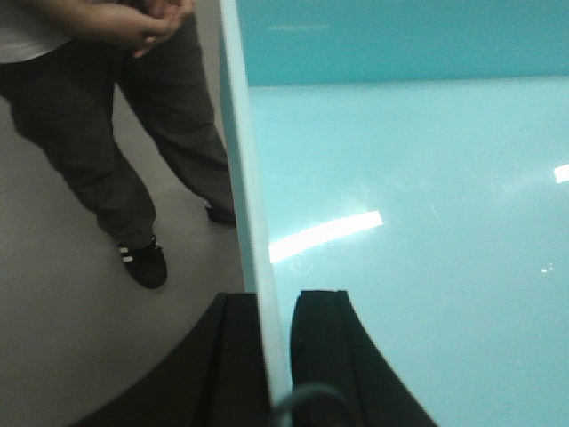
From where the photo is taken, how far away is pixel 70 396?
3.705 feet

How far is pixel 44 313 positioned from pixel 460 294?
4.206ft

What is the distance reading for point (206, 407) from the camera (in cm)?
7.4

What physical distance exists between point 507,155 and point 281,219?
0.129 metres

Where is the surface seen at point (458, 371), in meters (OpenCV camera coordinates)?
(0.092, 0.088, 0.220)

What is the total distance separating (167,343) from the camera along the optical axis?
1207 millimetres

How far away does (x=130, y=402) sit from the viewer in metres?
0.072

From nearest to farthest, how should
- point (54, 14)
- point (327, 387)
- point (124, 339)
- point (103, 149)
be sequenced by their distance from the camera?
point (327, 387)
point (54, 14)
point (103, 149)
point (124, 339)

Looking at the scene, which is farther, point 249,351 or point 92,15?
point 92,15

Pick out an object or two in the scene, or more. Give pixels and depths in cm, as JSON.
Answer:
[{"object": "blue bin", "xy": [401, 223], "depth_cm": 22.3}]

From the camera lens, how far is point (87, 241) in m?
1.357

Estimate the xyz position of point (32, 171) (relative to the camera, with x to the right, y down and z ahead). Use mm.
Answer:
(-805, -76, 1473)

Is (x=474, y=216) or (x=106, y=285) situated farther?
(x=106, y=285)

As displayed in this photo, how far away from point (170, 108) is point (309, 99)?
2.229 ft

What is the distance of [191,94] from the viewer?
874 mm

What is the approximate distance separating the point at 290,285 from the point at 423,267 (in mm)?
68

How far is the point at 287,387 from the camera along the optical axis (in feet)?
0.276

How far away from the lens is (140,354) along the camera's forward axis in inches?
46.90
